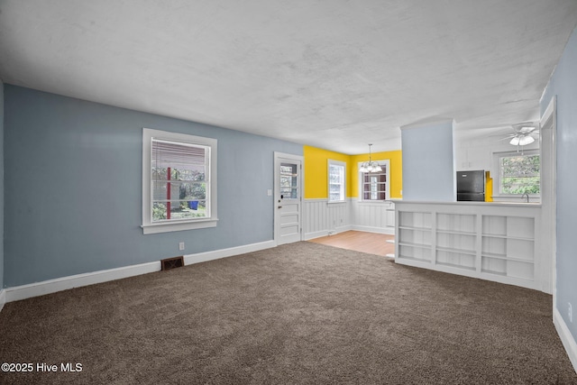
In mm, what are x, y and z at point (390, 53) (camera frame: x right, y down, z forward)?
(920, -1248, 2367)

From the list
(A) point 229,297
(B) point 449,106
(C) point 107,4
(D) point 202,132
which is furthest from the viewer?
(D) point 202,132

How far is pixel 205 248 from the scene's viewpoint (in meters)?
4.80

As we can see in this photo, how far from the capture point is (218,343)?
2.17 meters

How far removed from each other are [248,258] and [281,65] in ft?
11.6

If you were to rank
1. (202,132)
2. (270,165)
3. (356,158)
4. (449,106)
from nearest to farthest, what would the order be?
(449,106)
(202,132)
(270,165)
(356,158)

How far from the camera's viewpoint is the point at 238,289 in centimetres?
340

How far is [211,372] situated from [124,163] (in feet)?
10.6

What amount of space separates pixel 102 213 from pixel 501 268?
227 inches

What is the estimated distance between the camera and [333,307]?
287cm

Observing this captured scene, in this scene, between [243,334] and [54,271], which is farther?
[54,271]

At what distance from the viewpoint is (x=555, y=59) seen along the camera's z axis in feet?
7.98

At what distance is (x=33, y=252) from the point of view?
319 centimetres

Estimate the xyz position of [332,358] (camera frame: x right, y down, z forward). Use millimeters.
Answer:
(327, 1241, 1971)

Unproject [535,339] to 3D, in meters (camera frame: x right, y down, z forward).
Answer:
(2.10, 1.25, 2.24)

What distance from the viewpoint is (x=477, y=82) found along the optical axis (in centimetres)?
297

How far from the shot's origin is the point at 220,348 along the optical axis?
2.11 m

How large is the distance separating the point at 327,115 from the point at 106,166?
3381 mm

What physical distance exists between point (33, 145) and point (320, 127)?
4.22m

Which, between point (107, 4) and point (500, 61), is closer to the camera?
point (107, 4)

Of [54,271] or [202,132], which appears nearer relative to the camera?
[54,271]

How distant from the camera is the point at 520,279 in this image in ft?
11.7

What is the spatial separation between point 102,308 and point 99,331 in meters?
0.55
